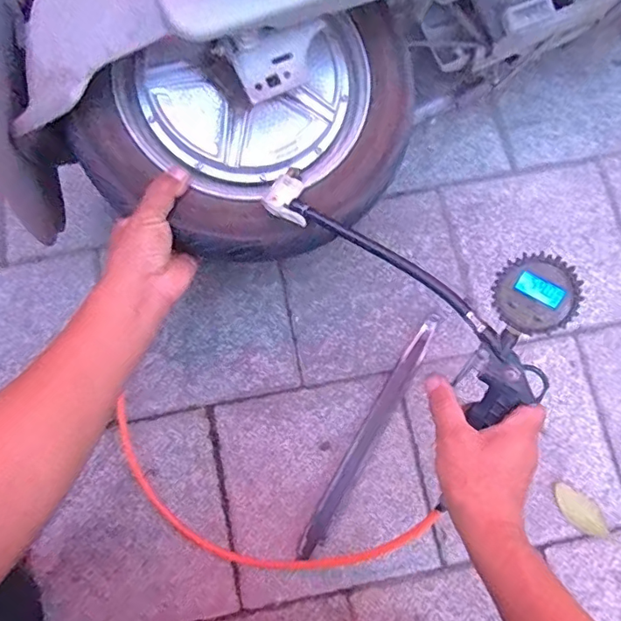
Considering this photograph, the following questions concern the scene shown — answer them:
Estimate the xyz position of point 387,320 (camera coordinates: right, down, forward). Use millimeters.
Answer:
(105, 14, 695)

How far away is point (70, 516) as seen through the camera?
633 mm

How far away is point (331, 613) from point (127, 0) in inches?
27.19

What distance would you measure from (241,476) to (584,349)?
1.607 feet

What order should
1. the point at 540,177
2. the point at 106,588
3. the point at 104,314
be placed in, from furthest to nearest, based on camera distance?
the point at 540,177 → the point at 106,588 → the point at 104,314

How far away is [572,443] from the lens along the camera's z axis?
65.8 cm

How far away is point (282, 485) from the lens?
0.646 metres

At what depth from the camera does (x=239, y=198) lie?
1.714 ft

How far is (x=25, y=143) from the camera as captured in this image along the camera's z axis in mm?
498

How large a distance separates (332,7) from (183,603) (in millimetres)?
673

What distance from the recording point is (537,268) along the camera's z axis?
0.428 metres

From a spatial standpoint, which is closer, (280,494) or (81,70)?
(81,70)

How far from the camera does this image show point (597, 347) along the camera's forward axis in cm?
68.9

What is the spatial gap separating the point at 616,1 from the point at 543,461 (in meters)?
0.575

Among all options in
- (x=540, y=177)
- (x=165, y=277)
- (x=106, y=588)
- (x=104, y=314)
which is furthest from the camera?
(x=540, y=177)

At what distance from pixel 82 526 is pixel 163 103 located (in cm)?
51.1

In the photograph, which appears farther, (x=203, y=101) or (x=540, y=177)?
(x=540, y=177)

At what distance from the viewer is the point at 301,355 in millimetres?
684

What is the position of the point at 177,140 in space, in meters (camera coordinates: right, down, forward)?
(-0.133, -0.170, 0.505)

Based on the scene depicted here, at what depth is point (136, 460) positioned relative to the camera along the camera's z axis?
65.1 centimetres

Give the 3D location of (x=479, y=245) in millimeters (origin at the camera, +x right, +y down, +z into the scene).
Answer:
(243, -93, 724)

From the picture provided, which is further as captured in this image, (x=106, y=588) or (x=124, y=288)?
(x=106, y=588)

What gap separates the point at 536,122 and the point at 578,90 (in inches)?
3.65
